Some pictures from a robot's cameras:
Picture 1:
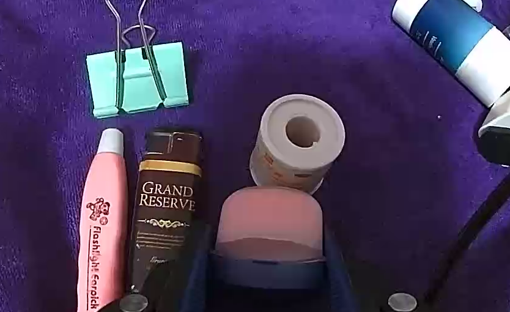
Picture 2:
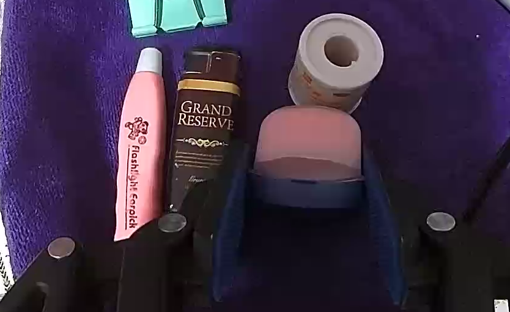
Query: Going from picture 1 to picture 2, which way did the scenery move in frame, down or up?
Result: up
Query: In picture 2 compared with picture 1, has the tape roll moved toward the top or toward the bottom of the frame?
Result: toward the top
